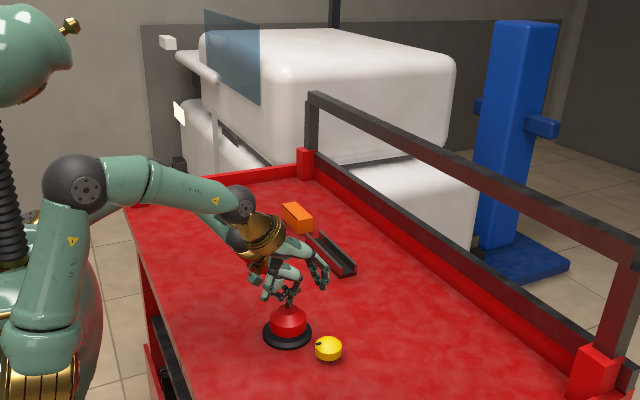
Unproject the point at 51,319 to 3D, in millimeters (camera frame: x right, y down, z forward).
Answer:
(-296, 132, 567)

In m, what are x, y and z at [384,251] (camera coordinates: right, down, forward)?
(0.188, 0.150, 1.497)

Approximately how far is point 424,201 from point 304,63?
803mm

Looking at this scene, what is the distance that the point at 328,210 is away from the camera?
1.74 meters

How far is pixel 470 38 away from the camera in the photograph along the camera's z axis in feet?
14.82

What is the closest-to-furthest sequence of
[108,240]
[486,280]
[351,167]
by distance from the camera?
[486,280] → [351,167] → [108,240]

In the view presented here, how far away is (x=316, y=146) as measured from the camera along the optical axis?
1.94 metres

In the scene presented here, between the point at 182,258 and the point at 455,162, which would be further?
the point at 182,258

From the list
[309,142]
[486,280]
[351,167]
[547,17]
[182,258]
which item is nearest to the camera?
[486,280]

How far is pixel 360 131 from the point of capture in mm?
2276

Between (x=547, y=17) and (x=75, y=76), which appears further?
(x=547, y=17)

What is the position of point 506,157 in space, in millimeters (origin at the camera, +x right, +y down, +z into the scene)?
(1010, -230, 2785)

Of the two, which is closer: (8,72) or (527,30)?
(8,72)

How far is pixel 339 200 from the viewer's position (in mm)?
1817

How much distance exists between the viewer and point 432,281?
1.36 meters

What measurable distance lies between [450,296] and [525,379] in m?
0.30

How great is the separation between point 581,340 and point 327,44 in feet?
6.40

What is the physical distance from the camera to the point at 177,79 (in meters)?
3.50

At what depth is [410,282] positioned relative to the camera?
135.2cm

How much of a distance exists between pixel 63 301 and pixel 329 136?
1.71 meters

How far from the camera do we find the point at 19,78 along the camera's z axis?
574mm

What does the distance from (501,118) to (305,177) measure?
4.391 feet

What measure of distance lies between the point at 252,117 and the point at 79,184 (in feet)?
5.92
